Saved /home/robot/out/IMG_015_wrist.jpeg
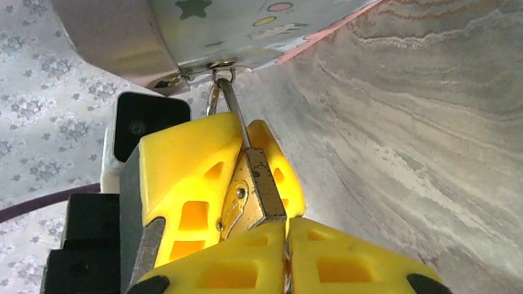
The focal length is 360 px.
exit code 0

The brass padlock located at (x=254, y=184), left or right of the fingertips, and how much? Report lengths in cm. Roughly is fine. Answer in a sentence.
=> I'd say 1 centimetre left.
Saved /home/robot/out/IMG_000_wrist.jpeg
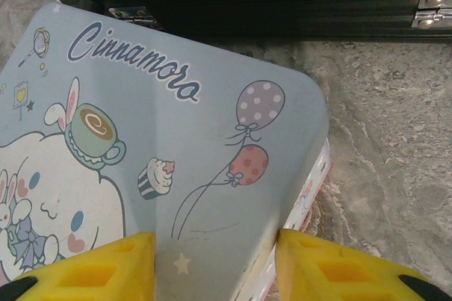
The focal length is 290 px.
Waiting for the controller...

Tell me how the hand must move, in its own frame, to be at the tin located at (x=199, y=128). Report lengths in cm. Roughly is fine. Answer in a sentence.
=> 1 centimetre left, 3 centimetres up and 2 centimetres forward to get there.
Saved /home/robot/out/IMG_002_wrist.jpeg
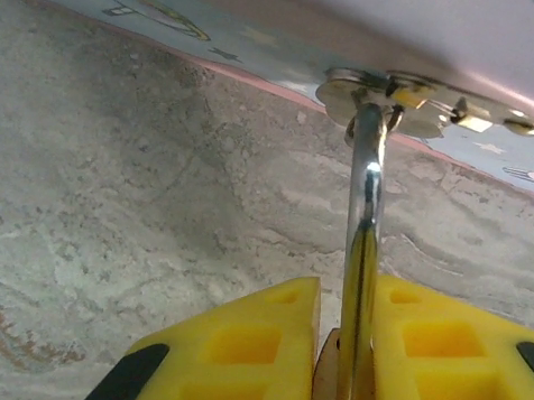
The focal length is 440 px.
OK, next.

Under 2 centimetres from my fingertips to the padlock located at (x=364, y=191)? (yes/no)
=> no
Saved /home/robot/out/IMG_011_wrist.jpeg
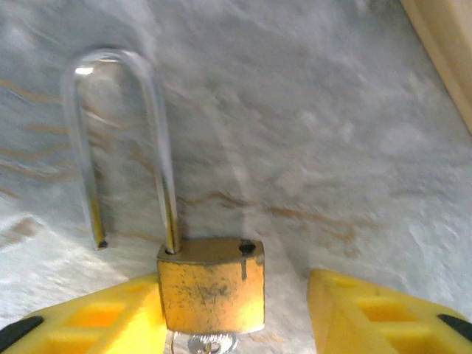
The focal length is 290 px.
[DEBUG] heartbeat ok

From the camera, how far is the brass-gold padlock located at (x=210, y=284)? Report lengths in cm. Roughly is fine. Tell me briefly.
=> 8 centimetres or so.
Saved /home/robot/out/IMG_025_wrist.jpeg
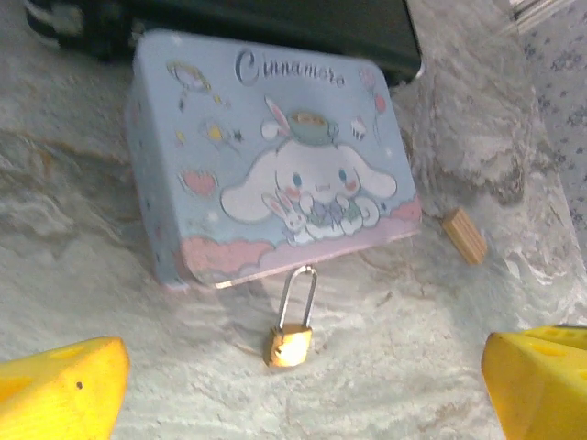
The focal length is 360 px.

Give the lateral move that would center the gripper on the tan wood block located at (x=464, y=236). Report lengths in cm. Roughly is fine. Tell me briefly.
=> 18 centimetres right.
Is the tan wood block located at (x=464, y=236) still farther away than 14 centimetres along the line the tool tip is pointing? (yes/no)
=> yes
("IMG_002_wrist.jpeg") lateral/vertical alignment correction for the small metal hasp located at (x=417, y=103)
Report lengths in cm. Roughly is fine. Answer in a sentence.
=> The move is 1 centimetre right and 5 centimetres up.
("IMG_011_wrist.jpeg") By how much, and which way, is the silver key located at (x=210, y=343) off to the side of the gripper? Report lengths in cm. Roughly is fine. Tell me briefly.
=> About 1 centimetre left, I think.
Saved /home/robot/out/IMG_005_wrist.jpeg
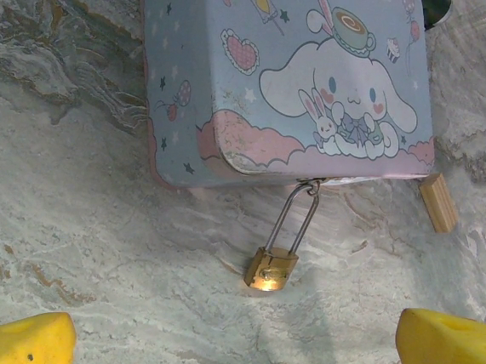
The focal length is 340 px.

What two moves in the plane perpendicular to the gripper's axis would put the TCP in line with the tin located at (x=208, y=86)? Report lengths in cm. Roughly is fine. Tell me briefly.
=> About 1 centimetre left and 6 centimetres up.
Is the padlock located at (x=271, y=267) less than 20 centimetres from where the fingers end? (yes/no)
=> yes
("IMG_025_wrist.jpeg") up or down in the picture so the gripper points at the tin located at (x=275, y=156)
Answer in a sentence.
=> Nudge it up.
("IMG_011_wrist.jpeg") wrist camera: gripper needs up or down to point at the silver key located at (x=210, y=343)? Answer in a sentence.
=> Nudge it down.
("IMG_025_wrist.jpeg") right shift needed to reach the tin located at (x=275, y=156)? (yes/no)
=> no
